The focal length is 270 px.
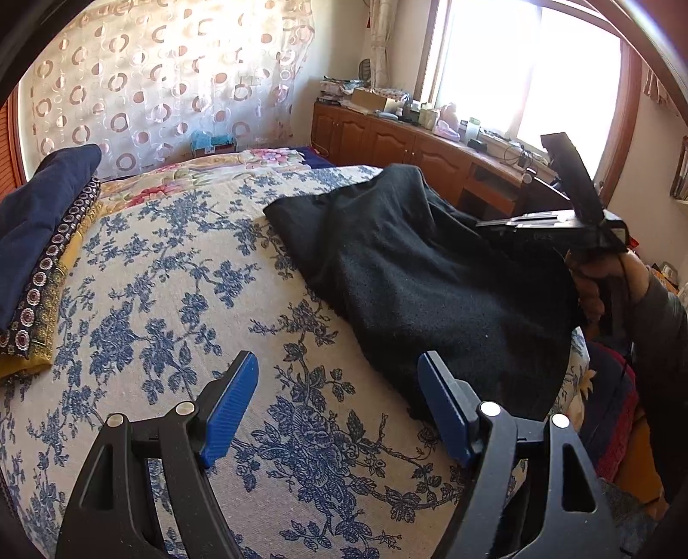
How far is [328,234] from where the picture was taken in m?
0.238

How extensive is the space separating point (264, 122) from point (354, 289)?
1971mm

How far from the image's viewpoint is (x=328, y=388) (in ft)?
0.502

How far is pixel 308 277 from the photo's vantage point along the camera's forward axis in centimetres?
21.5

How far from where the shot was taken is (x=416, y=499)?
108 millimetres

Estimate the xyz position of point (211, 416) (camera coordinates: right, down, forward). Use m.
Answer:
(-0.039, 0.039, 0.068)

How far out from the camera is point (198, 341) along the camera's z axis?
15.9 centimetres

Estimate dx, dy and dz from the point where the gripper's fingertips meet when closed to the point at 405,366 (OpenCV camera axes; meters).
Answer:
(0.041, 0.013, 0.025)

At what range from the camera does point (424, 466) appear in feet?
0.402

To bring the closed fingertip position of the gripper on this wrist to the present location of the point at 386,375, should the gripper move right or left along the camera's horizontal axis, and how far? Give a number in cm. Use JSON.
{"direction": "right", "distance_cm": 3.1}

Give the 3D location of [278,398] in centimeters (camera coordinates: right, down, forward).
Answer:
(-3.5, 6.4, 14.3)

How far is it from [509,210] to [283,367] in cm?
119.3

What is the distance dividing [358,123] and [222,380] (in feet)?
5.887

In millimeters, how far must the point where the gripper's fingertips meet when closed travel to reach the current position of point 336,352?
42

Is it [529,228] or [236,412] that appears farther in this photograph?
[529,228]

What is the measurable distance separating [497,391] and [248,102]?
2.050m

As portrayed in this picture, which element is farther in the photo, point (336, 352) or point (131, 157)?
point (131, 157)

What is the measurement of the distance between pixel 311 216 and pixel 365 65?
2144 mm

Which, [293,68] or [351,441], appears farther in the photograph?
[293,68]

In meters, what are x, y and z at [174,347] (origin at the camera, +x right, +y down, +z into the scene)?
(-0.111, 0.039, 0.151)

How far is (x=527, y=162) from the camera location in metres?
1.005

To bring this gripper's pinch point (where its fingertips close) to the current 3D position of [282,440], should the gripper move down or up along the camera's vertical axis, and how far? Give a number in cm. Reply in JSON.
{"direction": "down", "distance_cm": 4.8}

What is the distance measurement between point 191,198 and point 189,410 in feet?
1.013

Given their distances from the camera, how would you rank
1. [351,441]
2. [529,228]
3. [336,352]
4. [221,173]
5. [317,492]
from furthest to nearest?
1. [221,173]
2. [529,228]
3. [336,352]
4. [351,441]
5. [317,492]

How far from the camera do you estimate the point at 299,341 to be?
17.4 cm

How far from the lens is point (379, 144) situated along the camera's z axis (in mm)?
1428

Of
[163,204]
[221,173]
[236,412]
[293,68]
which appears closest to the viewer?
[236,412]
